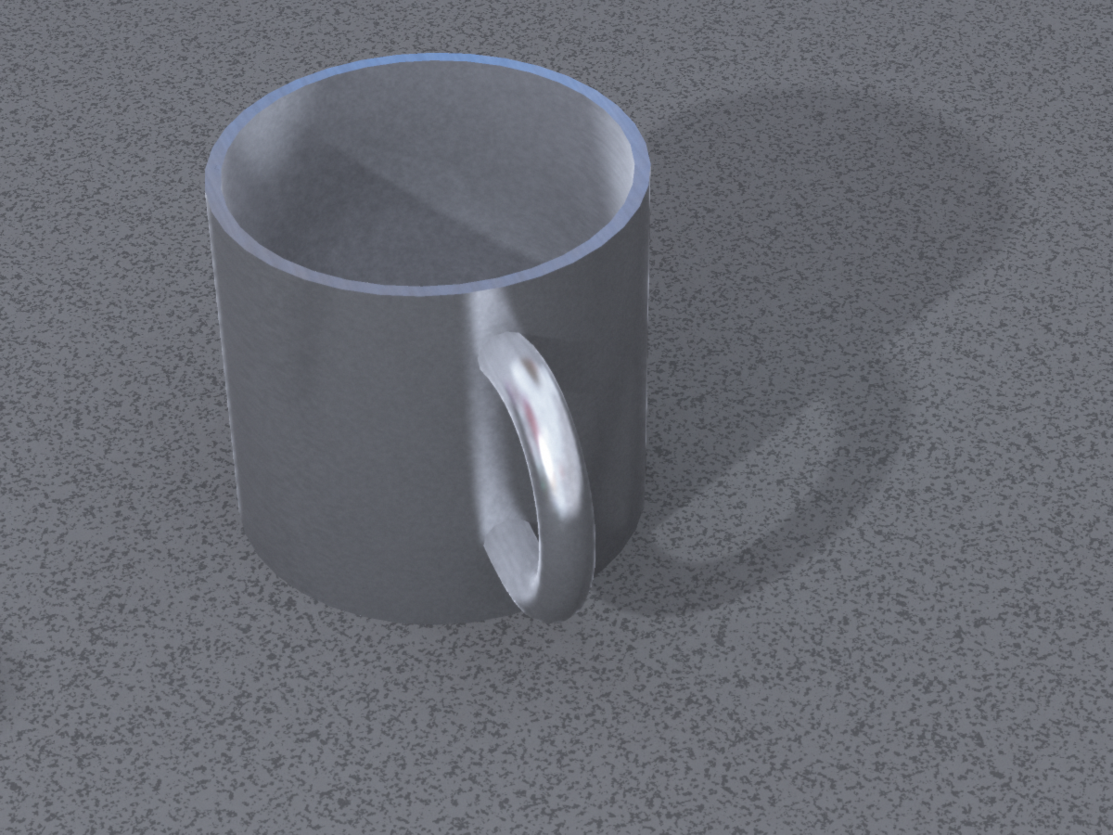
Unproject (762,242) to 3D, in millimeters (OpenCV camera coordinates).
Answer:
(48, -40, 623)

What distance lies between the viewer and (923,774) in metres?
0.489

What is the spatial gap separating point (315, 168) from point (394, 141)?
0.017 meters

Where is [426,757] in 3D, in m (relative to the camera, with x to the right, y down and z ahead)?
(-0.024, 0.062, 0.493)

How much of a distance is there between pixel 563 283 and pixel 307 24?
0.244 m

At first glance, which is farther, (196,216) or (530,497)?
(196,216)

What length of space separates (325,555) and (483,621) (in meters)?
0.033

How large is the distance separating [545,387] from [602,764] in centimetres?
7.3

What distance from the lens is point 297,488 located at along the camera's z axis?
51.1 cm

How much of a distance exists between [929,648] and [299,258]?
0.492ft

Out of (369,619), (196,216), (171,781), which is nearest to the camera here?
(171,781)

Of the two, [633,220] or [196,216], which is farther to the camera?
[196,216]

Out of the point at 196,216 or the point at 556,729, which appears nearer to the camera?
the point at 556,729

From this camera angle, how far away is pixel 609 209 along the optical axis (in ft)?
1.748

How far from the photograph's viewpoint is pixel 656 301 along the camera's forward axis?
60.5cm

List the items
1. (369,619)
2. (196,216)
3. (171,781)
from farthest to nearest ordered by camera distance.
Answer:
(196,216)
(369,619)
(171,781)

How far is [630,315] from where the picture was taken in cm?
50.6

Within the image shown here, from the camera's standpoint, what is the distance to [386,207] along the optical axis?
1.824 ft

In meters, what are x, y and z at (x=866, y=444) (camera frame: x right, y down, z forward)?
(0.065, 0.006, 0.564)

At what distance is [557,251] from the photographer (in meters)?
0.555

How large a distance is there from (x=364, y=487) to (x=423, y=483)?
0.038 feet

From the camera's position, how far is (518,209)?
0.554m

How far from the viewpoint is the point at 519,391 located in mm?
468
